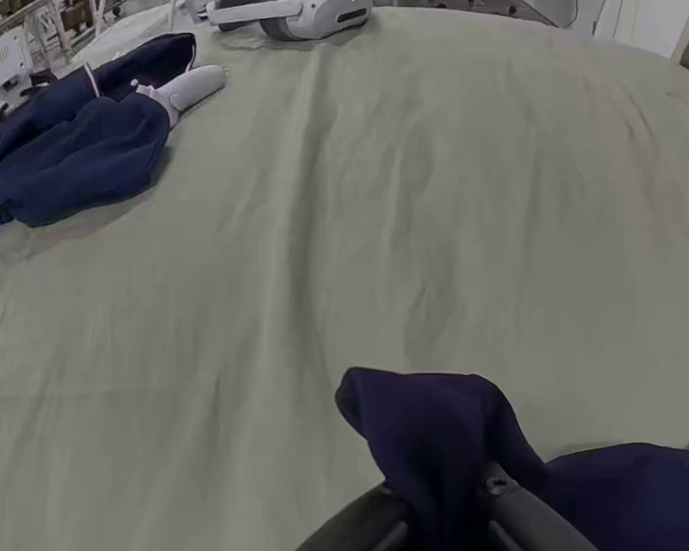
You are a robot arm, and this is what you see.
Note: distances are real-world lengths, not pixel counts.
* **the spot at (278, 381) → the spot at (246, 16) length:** 572 millimeters
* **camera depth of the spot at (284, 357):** 196 millimeters
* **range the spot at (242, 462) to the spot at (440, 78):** 413 millimeters
